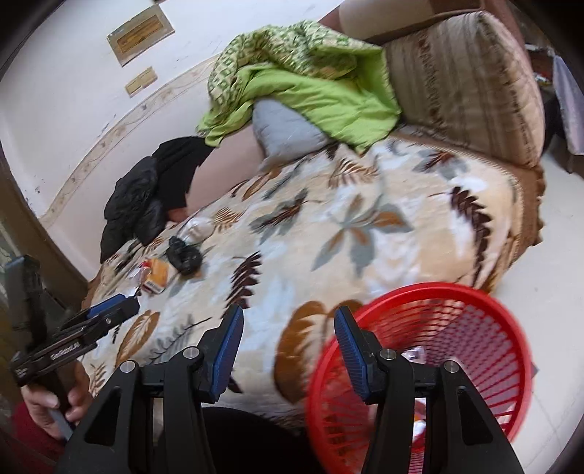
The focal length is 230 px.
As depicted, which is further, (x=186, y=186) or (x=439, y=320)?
(x=186, y=186)

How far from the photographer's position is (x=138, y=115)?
2.550ft

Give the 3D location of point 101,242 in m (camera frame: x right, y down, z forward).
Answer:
(-0.966, -0.050, 0.863)

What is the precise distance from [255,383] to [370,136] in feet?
2.024

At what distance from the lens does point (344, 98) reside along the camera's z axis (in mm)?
573

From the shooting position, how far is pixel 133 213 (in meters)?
0.738

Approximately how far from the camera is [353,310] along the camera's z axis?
0.779ft

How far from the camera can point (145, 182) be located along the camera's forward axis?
73.3 cm

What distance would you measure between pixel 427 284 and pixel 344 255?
122 mm

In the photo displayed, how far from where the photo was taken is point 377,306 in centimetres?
20.6

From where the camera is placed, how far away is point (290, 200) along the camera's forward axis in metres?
0.489

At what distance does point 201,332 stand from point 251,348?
0.303ft

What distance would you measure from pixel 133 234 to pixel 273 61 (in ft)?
3.003

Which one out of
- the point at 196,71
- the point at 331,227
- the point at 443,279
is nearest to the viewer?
the point at 443,279

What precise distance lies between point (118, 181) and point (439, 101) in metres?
1.321

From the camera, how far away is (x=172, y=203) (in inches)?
31.36

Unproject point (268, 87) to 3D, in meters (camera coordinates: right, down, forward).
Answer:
(-0.067, -0.578, 0.628)

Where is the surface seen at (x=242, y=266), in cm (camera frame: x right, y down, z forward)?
(-7.8, 2.4, 37.8)

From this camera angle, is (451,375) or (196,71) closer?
(451,375)

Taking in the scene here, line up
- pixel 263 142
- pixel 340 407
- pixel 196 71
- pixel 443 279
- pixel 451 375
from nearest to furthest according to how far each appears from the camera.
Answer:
pixel 451 375
pixel 340 407
pixel 443 279
pixel 263 142
pixel 196 71

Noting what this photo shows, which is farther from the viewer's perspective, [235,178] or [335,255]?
[235,178]

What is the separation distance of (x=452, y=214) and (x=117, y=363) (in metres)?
0.645

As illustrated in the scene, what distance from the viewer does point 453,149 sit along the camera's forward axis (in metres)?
0.351
